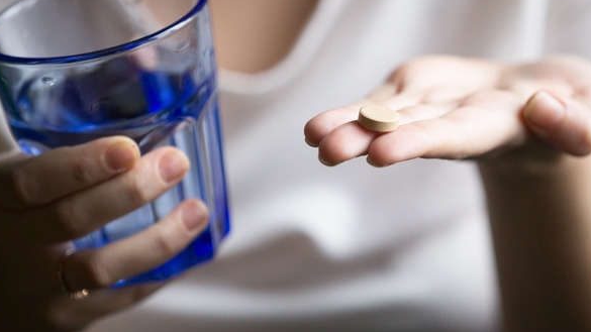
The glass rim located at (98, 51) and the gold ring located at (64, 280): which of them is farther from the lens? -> The gold ring
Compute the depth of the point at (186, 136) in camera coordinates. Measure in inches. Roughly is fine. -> 13 inches
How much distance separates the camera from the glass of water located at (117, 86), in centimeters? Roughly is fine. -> 30 centimeters
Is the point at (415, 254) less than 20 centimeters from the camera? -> No
